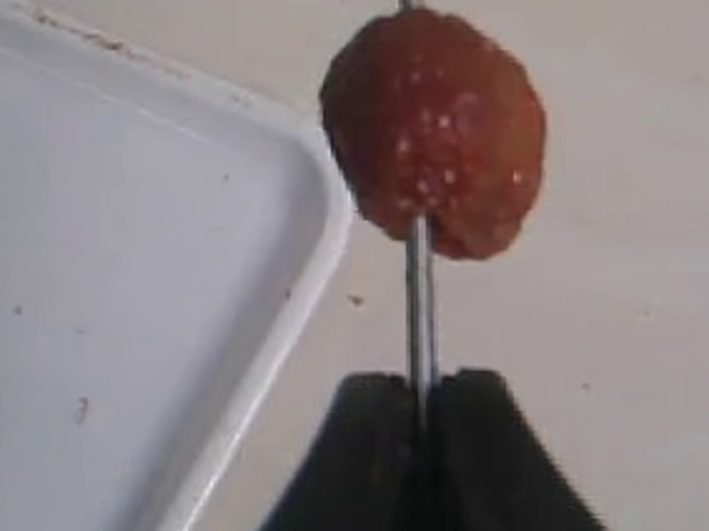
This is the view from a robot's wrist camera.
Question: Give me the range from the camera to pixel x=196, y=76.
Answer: 12.7in.

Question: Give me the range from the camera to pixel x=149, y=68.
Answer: 12.8in.

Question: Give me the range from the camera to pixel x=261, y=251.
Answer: 12.0in.

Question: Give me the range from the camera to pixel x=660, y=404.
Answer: 10.7in.

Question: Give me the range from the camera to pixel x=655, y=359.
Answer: 10.8in.

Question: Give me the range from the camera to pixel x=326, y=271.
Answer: 11.4in.

